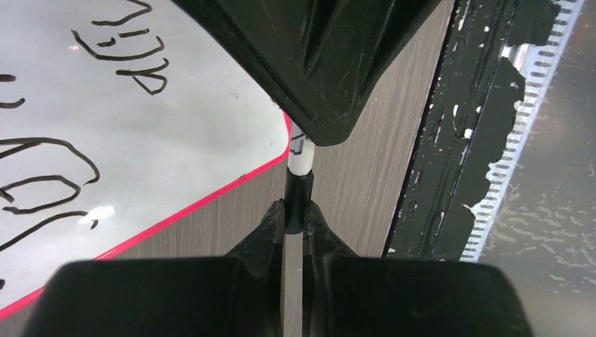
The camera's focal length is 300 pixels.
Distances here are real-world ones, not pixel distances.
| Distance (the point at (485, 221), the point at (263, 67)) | 426 millimeters. |
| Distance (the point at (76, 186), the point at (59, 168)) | 15 millimeters. |
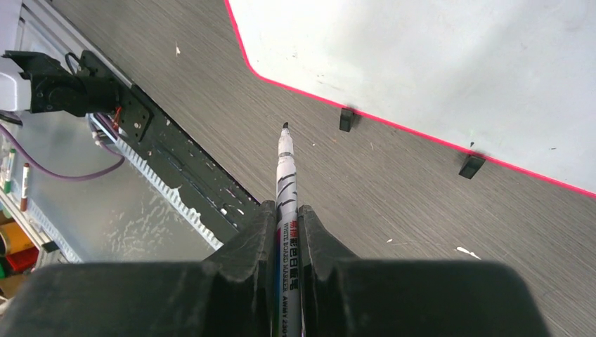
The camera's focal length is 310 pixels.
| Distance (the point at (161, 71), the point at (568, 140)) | 531 millimeters. |
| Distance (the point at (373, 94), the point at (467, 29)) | 112 millimeters. |
